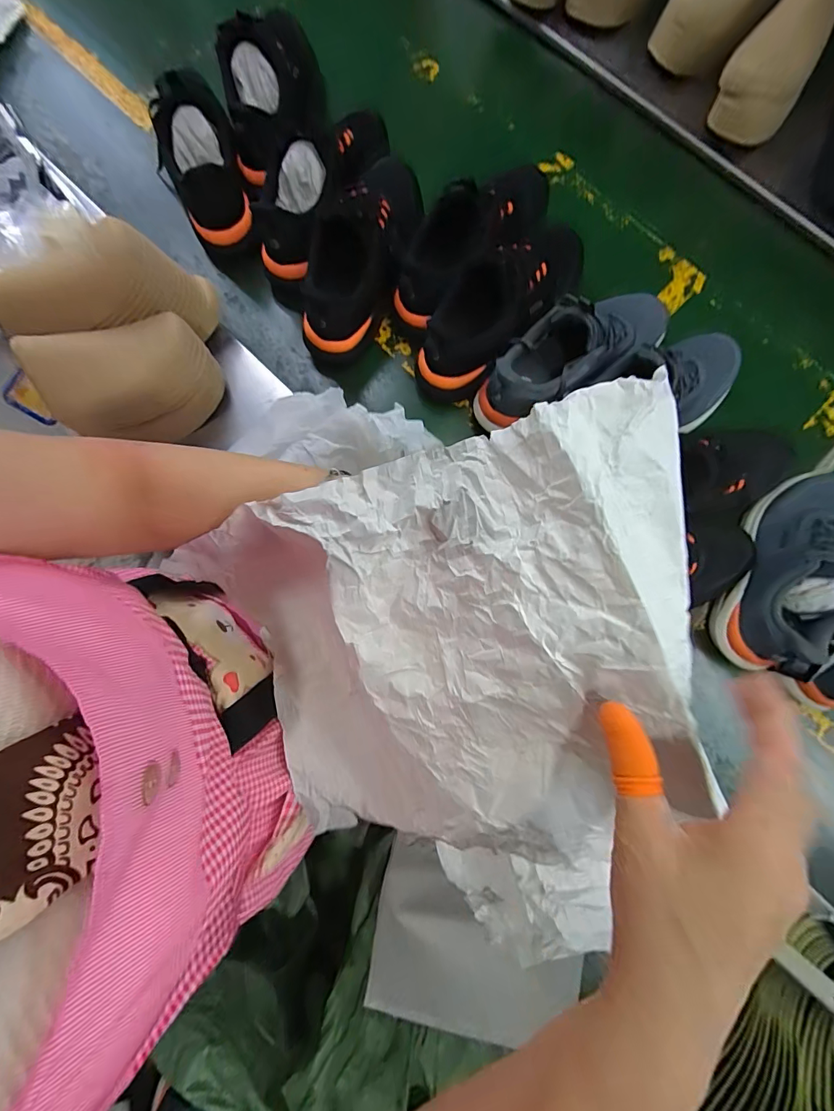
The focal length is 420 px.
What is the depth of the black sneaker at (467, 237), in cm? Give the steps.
Edges: (538, 166), (394, 311)
Actual size parallel to the image plane ≈ 29.2 cm
Size in pixels = sqrt((538 - 394)^2 + (311 - 166)^2) = 204 px
Depth = focal length * actual size / size in pixels = 420 * 29.2 / 204 = 60.1 cm
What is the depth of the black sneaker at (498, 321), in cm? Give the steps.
Edges: (571, 227), (418, 386)
Actual size parallel to the image plane ≈ 29.9 cm
Size in pixels = sqrt((571 - 418)^2 + (386 - 227)^2) = 221 px
Depth = focal length * actual size / size in pixels = 420 * 29.9 / 221 = 56.8 cm
